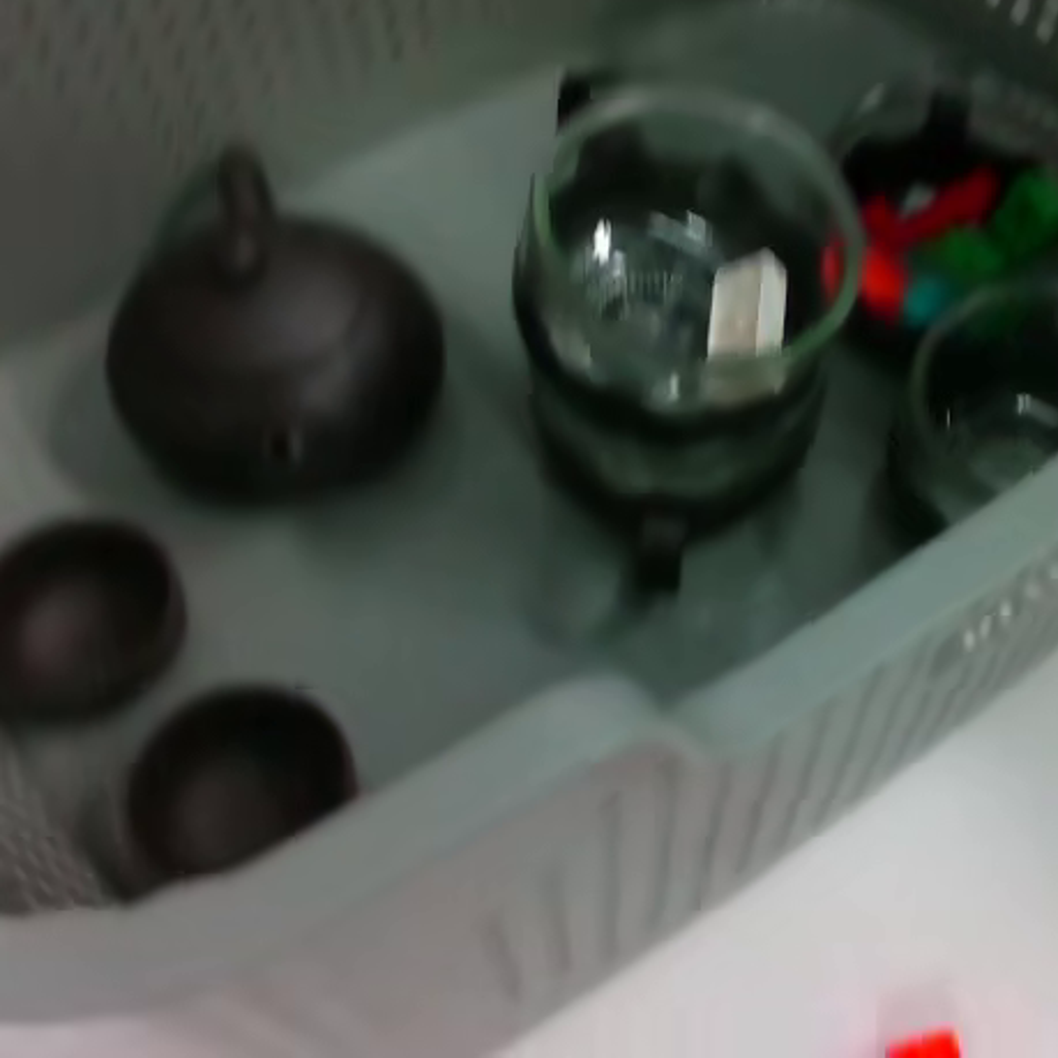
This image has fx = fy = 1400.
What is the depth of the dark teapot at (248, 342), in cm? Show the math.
True size ~ 7.3 cm
Opposite edges: (146, 268), (400, 453)
Size in the image = sqrt((400 - 146)**2 + (453 - 268)**2) = 314 px
Distance = focal length * true size / size in the image = 1400 * 7.3 / 314 = 32.5 cm
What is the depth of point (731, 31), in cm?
46.2
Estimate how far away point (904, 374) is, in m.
0.393
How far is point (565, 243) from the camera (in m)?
0.319
